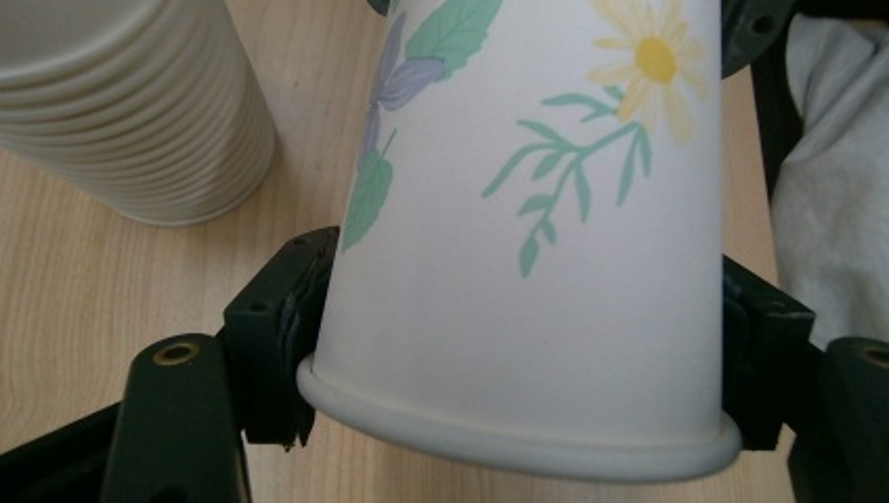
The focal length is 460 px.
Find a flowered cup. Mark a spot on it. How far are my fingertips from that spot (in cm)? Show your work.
Where the fingertips would meet: at (483, 281), depth ≈ 11.4 cm
Flowered cup: at (544, 263), depth ≈ 5.8 cm
Forward = object depth - fingertip depth = 5.8 - 11.4 = -5.6 cm
Right of the fingertips ≈ 0.3 cm
Down from the fingertips ≈ -0.6 cm
Total distance = √(forward² + right² + down²) = √((-5.6)² + 0.3² + (-0.6)²) = 5.6 cm
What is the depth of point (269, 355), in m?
0.072
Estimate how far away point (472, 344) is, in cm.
5.8
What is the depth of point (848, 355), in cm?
6.9
